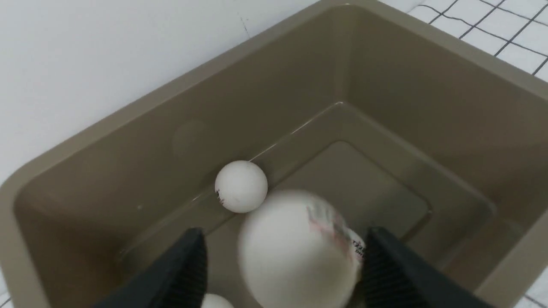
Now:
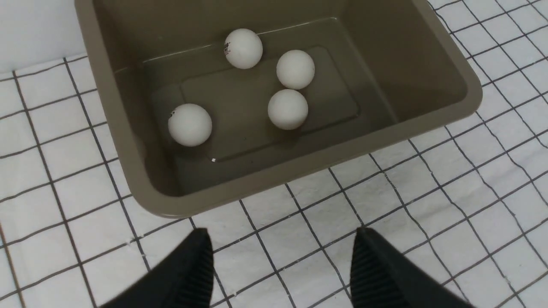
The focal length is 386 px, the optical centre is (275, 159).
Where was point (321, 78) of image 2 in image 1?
[357, 181]
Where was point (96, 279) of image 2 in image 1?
out of view
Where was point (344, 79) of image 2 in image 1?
[386, 170]
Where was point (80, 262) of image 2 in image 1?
out of view
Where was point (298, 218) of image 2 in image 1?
out of view
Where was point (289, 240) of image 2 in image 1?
out of view
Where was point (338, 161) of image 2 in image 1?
out of view
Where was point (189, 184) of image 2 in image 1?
out of view
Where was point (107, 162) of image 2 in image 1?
out of view
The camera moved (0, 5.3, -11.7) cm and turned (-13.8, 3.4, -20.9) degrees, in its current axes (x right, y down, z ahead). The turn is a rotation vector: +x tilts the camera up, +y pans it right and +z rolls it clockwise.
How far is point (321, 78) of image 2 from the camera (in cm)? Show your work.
Same point in image 1: (357, 181)
Lens distortion: small
Without the rotation = (357, 181) rotated by (13.8, -3.4, 20.9) degrees = (338, 113)
Parallax in y = 113 - 78 = 35 px
Pixels from centre = 113 - 159 = -46 px
Depth = (focal length * move down - pixels from centre * move ahead) / parallax = (386 * 5.3 - (-46) * (-11.7)) / 35 = (2045.8 - 538.2) / 35 = 1507.6 / 35 = 43.1 cm
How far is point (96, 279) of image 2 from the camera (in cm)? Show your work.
Same point in image 1: out of view, so can't triangulate
Depth by eye ≈ 32.0 cm
